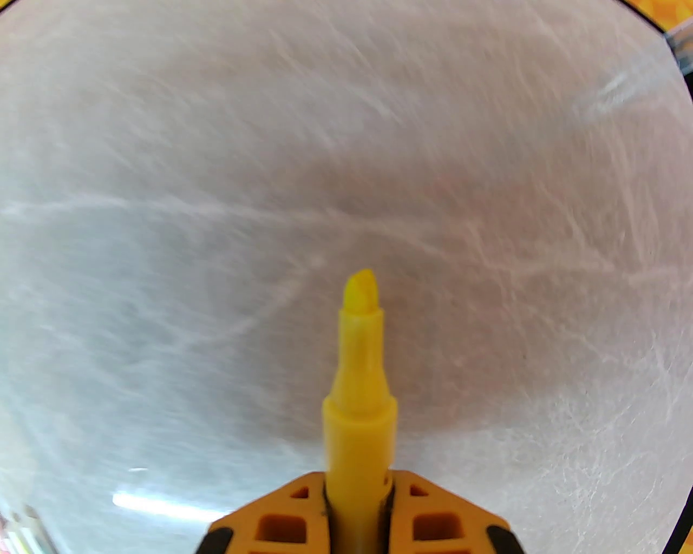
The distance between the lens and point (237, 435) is 11.6 centimeters.
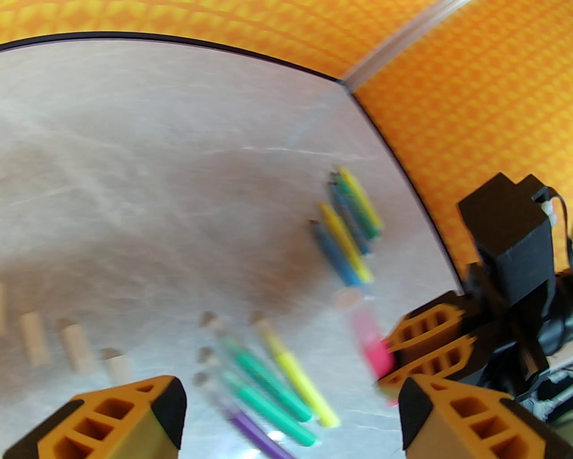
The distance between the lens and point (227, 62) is 42.8 centimeters.
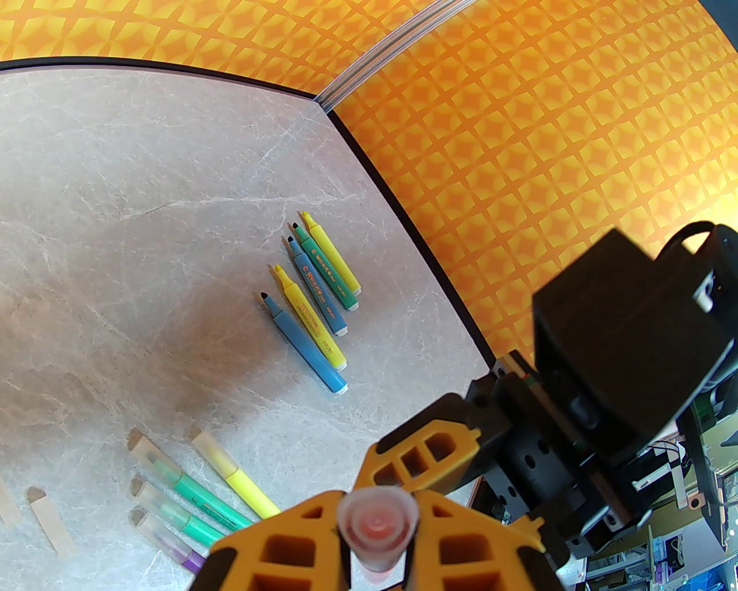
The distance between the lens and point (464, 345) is 67.7 centimeters.
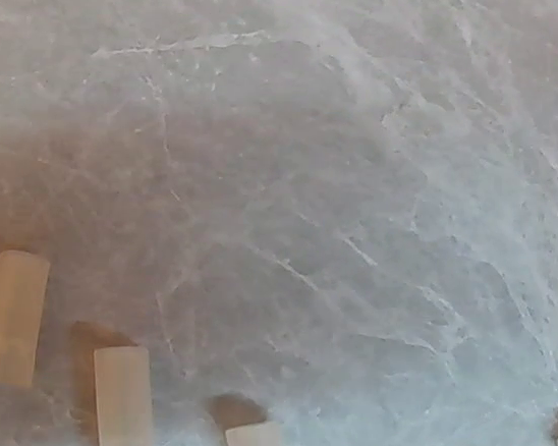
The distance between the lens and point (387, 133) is 22.6 centimeters.
